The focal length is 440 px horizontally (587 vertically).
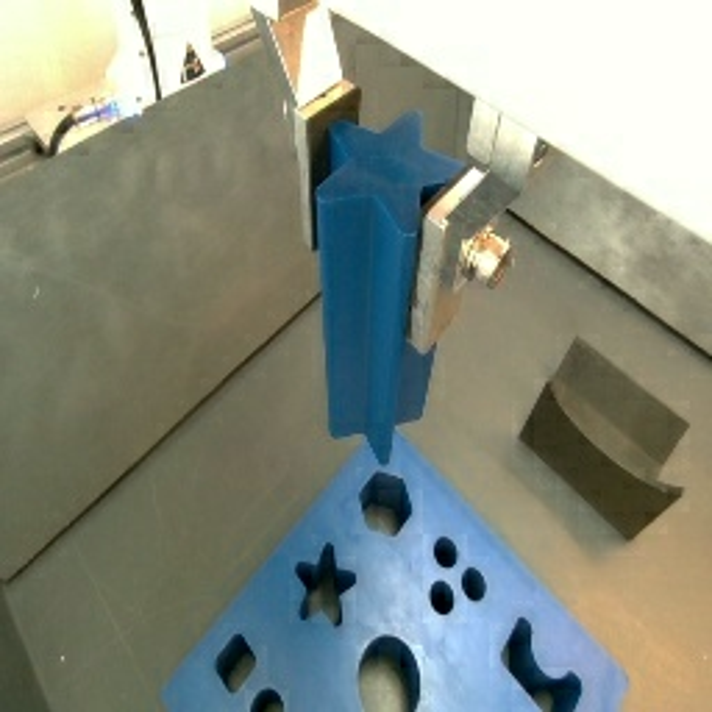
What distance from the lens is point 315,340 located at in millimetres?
499

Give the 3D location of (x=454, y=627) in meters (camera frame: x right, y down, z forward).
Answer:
(0.078, 0.146, 0.315)

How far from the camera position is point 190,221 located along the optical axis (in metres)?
0.434

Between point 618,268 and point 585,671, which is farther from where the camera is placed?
point 618,268

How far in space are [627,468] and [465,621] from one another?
17.8cm

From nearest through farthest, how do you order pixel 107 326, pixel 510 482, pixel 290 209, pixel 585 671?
pixel 585 671 → pixel 107 326 → pixel 510 482 → pixel 290 209

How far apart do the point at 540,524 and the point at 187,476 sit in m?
0.335

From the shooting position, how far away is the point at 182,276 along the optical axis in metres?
0.432

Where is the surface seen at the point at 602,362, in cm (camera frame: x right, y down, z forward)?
(25.4, 0.3, 43.2)

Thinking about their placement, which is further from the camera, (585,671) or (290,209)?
(290,209)

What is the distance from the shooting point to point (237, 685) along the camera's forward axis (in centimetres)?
32.4

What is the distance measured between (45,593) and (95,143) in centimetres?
29.2

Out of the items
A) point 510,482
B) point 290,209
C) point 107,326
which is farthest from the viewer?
point 290,209

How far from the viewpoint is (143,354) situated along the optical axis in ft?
1.356

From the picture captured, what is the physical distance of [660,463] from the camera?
43.1cm

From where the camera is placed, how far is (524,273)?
56.7cm

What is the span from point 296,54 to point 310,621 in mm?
280

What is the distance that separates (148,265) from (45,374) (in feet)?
0.367

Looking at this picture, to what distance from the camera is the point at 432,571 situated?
1.091ft

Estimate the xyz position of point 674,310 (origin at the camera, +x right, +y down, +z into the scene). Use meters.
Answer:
(0.397, -0.045, 0.523)

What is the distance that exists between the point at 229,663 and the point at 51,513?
0.190 m

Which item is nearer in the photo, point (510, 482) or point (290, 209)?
point (510, 482)

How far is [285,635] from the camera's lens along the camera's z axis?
30.7cm
